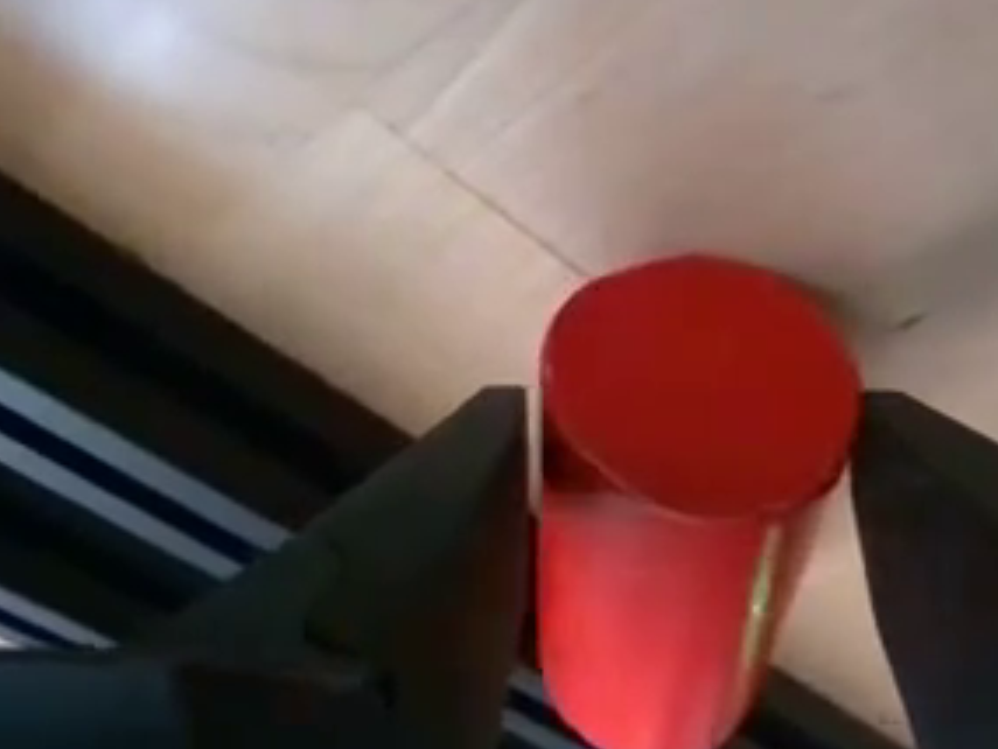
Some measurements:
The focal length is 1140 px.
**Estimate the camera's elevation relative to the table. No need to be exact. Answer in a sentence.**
The camera is at 3 inches.

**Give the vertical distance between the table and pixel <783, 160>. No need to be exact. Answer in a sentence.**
It's 0 inches up.

